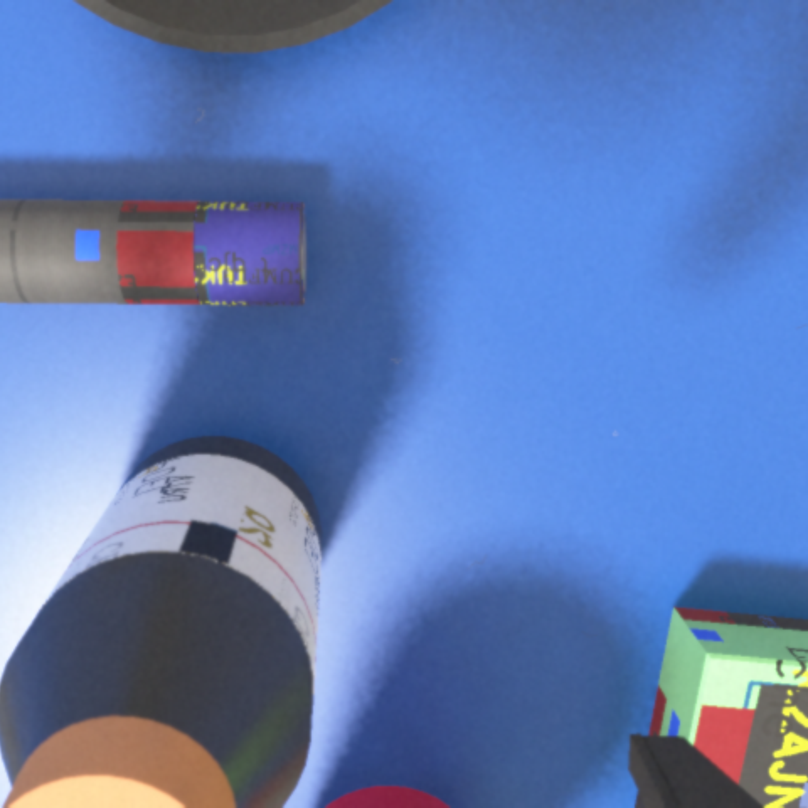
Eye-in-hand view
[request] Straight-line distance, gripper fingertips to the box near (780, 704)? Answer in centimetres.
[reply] 12.9 centimeters
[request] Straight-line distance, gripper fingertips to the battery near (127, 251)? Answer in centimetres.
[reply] 10.3 centimeters
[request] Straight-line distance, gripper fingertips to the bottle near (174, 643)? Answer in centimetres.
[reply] 2.2 centimeters
